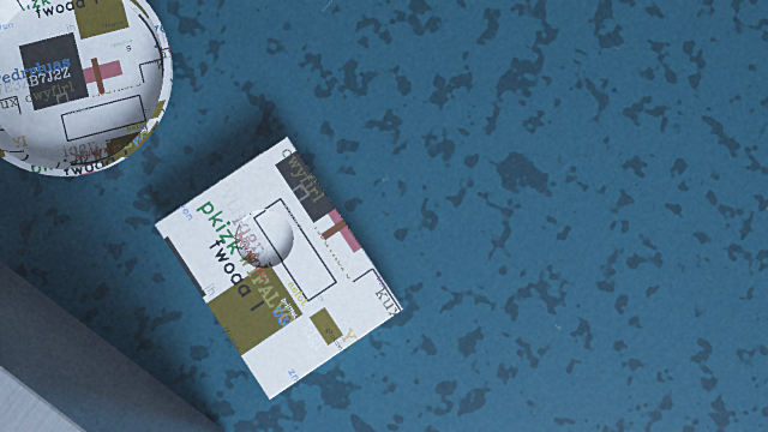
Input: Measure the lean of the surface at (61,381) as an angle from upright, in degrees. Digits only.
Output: 0
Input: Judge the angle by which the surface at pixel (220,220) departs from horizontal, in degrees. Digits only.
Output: 0
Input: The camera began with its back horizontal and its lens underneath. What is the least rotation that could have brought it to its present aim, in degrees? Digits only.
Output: 3
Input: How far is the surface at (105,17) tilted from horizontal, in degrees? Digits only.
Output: 0
